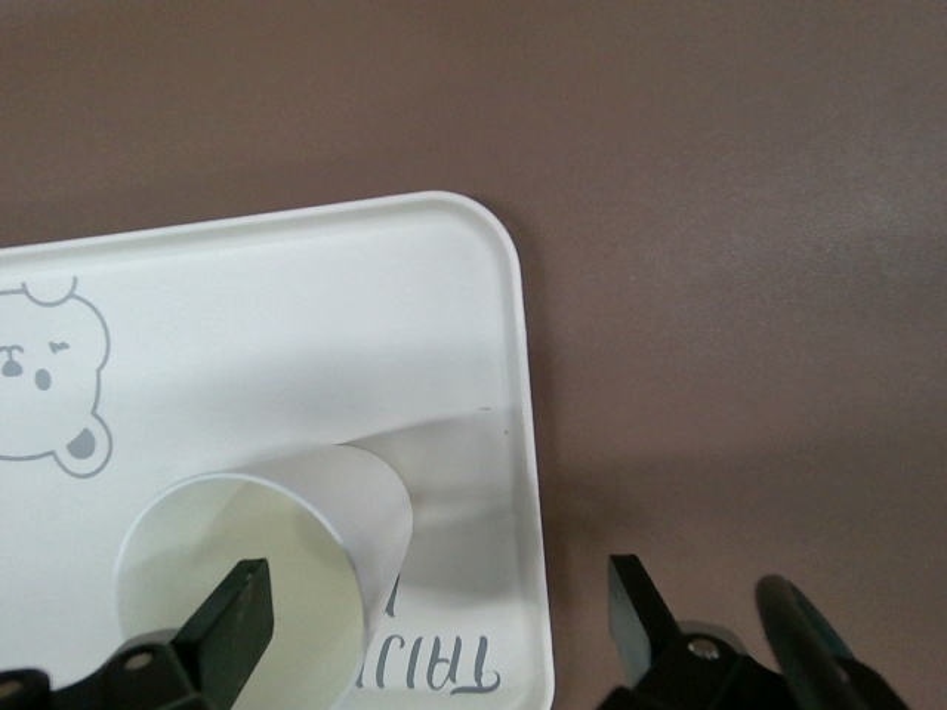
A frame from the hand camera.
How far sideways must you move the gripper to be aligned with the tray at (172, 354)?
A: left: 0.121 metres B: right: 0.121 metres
A

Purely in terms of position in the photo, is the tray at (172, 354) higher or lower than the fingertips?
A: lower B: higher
B

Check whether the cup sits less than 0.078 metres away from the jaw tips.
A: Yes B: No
A

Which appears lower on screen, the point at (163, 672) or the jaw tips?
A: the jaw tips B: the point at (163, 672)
B

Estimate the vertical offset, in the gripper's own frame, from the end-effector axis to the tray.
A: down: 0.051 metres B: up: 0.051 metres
B

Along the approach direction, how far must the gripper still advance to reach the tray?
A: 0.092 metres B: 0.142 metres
A

